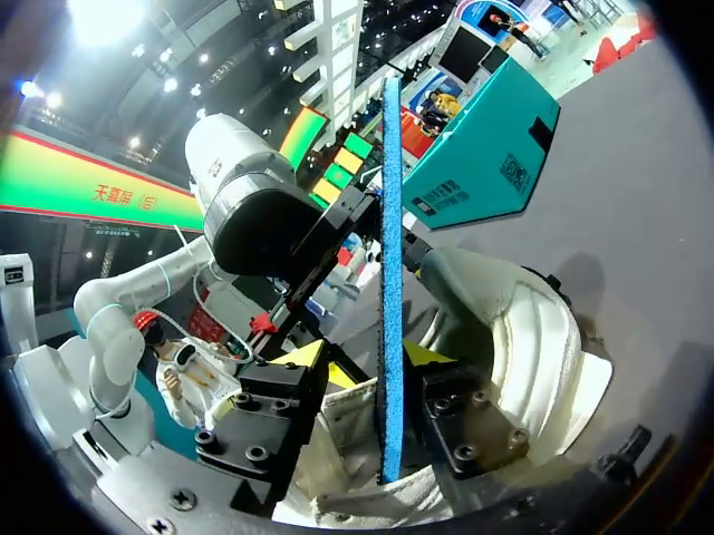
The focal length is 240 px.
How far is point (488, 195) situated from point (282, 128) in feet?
25.600

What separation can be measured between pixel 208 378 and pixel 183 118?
18.782 feet

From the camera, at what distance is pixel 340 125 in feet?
24.778

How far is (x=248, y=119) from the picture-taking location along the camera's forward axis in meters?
5.230

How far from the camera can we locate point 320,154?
7.372 m

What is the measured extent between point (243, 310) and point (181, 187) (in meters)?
3.646

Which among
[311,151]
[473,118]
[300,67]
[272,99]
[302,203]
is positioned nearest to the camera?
[302,203]

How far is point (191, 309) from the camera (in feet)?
15.697

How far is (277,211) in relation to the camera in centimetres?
13.9

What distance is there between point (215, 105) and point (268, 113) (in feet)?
5.934

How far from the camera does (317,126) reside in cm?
651.0

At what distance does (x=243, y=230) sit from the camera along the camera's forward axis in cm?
12.8

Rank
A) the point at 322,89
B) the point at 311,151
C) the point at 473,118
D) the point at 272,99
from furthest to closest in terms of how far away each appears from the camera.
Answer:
the point at 311,151 → the point at 322,89 → the point at 272,99 → the point at 473,118

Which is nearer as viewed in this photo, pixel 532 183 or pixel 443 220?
pixel 532 183

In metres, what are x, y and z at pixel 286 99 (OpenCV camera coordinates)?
(-2.186, -4.698, 5.668)

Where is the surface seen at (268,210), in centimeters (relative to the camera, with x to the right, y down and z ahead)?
(-5.5, -2.9, 13.3)

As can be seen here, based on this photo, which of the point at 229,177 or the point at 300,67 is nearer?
the point at 229,177

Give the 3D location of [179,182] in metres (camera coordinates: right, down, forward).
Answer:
(-4.718, -1.967, 4.628)

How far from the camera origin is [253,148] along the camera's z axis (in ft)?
0.640

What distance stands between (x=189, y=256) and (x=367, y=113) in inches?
344.47

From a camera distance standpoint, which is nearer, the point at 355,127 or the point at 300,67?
the point at 300,67

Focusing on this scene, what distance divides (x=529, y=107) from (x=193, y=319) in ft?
21.352

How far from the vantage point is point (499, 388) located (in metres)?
0.075
